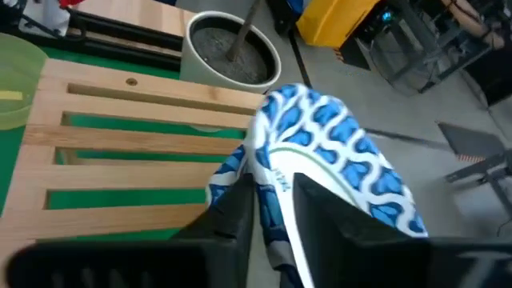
Input: Along the approach axis, how far is the yellow bowl at column 22, row 57 ahead of the jaws in cm? No need to be exact.
Output: 24
Input: need to line up on the yellow bowl at column 22, row 57, how much each way
(Unit: cm) No need to be exact. Use signs: + is right and up.
Output: -30, 4
